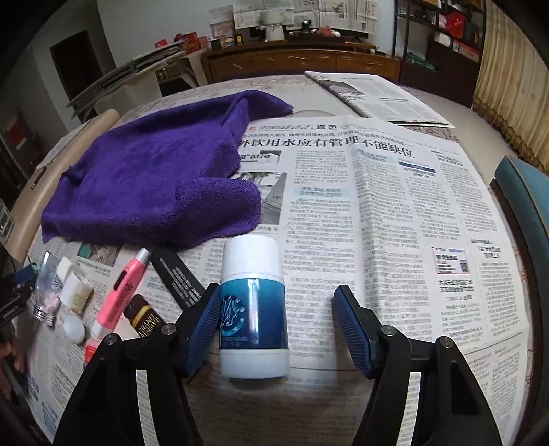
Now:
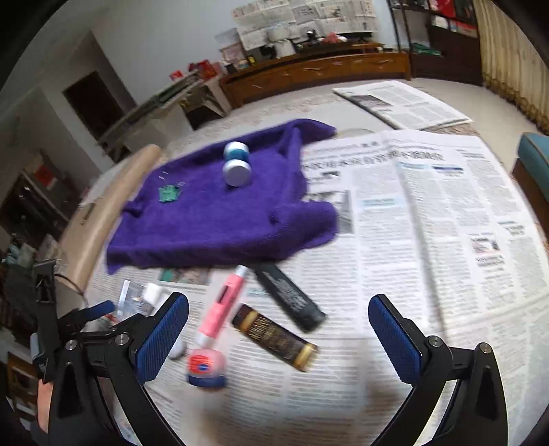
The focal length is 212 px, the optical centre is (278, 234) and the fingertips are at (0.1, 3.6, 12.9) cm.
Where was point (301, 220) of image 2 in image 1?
[208, 199]
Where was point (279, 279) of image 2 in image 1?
[175, 269]
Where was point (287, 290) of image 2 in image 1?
[182, 284]
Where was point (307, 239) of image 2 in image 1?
[218, 226]
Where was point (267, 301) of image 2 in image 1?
[164, 294]
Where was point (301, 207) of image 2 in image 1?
[212, 183]
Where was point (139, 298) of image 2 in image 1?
[54, 273]
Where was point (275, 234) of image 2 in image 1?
[173, 214]
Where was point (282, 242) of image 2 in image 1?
[184, 225]
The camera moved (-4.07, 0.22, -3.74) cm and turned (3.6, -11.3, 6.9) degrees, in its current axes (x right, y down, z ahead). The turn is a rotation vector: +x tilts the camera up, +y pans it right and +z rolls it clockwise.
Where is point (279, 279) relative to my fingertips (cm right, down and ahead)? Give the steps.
Match in image 1: (175, 269)
Lens distortion: too large to triangulate
Estimated depth: about 18.0 cm
Right of the camera = (x - centre x) * depth / focal length = (279 - 278) * 18.0 / 212 = 0.1 cm
Down from the camera = (y - centre y) * depth / focal length = (279 - 234) * 18.0 / 212 = 3.8 cm
Offset = (right, down, depth) - fingertips = (0.1, 3.8, 18.0) - (0.1, 3.6, 12.9) = (0.0, 0.2, 5.1) cm
If I closed now, would that point be between the fingertips? no
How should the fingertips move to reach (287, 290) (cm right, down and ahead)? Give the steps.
Match in image 1: (182, 284)
Lens distortion: too large to triangulate
Estimated depth: about 17.2 cm
Right of the camera: about 0.7 cm
Down from the camera: about 4.7 cm
Offset = (right, down, depth) - fingertips = (0.7, 4.7, 17.2) - (0.1, 3.6, 12.9) = (0.6, 1.1, 4.3) cm
If I closed now, would that point be between the fingertips? no
